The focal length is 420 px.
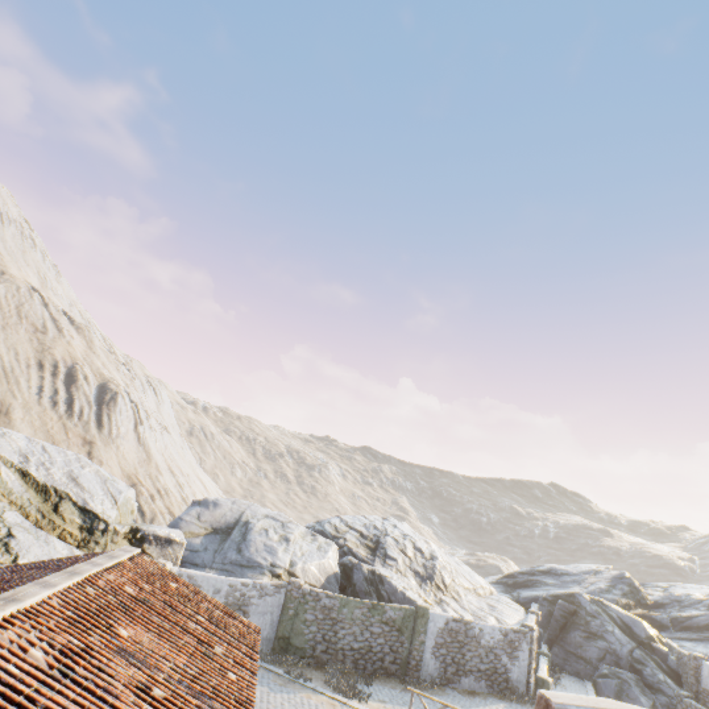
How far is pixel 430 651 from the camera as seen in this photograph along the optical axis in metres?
19.2

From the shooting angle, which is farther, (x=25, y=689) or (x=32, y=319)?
(x=32, y=319)

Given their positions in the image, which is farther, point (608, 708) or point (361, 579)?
point (361, 579)

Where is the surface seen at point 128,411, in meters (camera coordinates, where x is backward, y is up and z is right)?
(-44.45, -6.18, -23.35)

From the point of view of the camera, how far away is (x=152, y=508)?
3594cm

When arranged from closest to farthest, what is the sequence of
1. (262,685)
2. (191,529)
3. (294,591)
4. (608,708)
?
(608,708), (262,685), (294,591), (191,529)

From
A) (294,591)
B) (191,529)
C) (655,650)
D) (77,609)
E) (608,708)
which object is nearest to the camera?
(608,708)

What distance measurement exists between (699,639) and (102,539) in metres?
38.8

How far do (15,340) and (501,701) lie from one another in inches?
1909

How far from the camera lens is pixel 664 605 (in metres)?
32.8

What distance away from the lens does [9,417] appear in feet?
110

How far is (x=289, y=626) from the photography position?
18458 mm

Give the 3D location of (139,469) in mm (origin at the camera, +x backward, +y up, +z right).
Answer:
(-39763, -11004, -20106)

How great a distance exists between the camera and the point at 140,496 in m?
36.3

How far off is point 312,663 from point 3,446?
15.5 m

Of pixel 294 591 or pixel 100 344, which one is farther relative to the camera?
pixel 100 344

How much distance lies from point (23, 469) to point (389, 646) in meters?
17.2

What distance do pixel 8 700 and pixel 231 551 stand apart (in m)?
17.6

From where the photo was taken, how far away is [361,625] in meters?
19.1

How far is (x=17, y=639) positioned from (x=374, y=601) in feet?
56.2

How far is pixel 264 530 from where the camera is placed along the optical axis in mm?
23387

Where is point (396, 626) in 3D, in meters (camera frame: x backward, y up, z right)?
(-19.27, -13.04, 2.01)

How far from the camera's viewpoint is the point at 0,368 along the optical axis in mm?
36981
